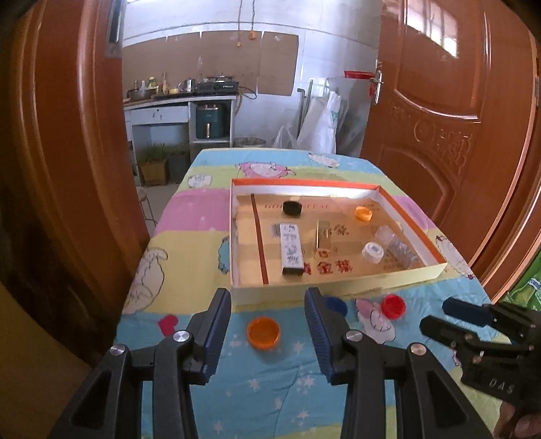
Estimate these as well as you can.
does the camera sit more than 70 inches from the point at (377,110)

no

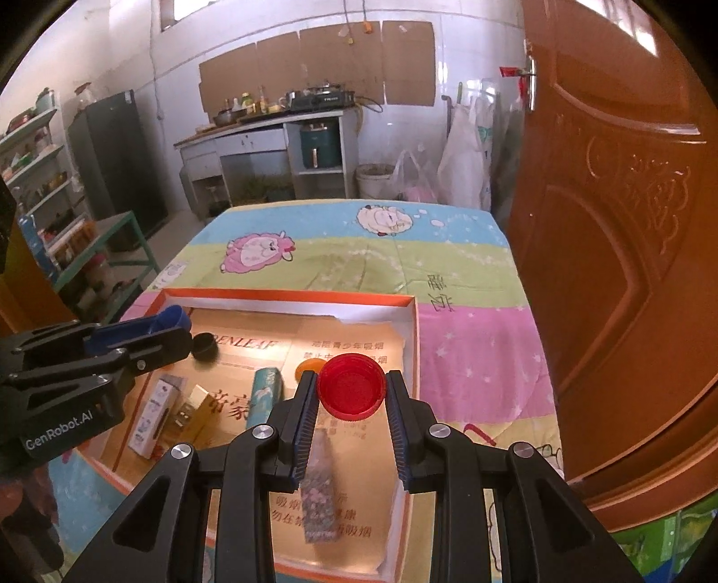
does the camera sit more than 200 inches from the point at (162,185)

no

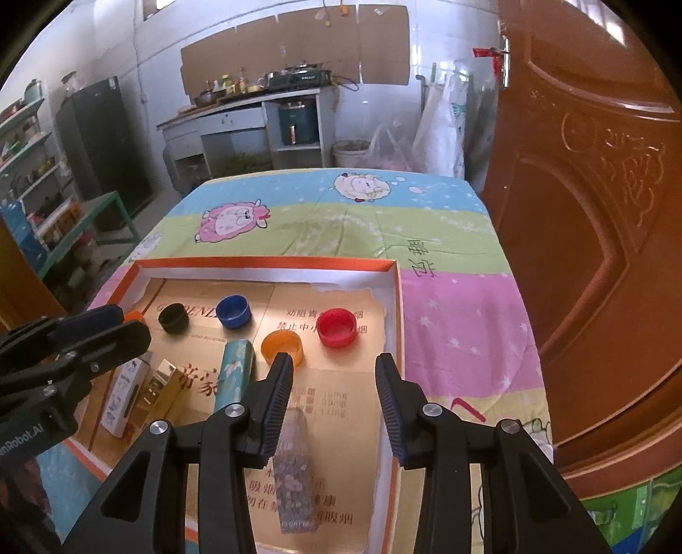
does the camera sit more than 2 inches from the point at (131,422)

yes

